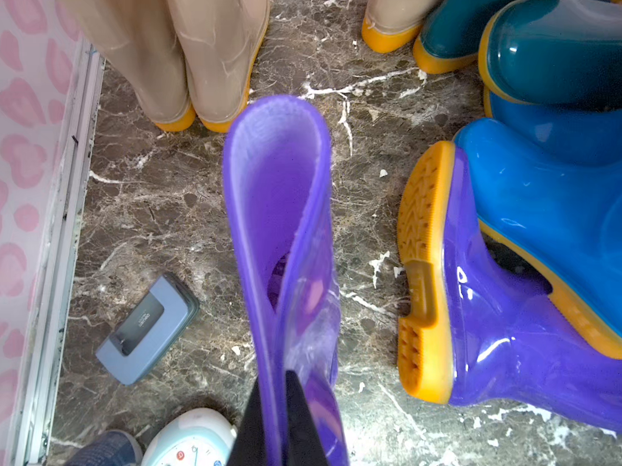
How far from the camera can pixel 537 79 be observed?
28.5cm

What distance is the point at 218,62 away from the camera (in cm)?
24.8

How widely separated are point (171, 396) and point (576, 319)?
390mm

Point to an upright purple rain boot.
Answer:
(275,181)

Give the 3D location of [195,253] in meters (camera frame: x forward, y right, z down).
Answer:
(0.325, -0.139, 0.022)

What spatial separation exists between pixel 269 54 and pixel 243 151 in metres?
0.365

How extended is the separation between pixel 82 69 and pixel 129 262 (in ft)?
0.960

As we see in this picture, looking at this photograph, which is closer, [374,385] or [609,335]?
[609,335]

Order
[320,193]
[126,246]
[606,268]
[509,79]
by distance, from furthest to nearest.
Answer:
[126,246] > [509,79] > [606,268] > [320,193]

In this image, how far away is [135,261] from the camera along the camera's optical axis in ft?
1.036

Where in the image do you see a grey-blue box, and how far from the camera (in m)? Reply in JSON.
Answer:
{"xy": [146, 329], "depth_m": 0.287}

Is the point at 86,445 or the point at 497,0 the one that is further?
the point at 497,0

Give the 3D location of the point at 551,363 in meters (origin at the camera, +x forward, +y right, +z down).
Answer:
(0.278, 0.205, 0.105)

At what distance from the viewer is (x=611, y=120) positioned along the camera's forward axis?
0.929 ft

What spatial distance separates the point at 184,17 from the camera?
181 millimetres

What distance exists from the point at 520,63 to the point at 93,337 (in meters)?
0.503

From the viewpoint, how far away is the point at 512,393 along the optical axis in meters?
0.293

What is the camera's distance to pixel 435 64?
0.376 meters

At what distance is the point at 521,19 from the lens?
269mm
